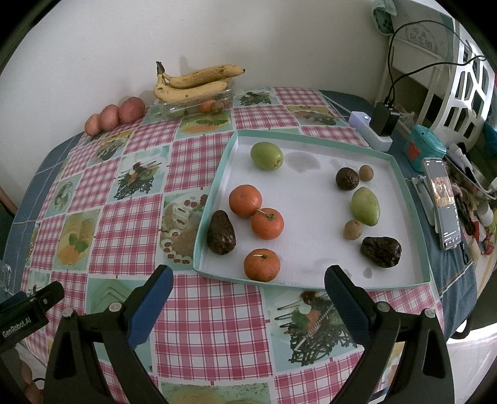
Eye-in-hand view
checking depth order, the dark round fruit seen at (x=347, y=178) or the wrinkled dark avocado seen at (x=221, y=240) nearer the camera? wrinkled dark avocado
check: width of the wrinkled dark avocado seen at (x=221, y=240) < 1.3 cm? nope
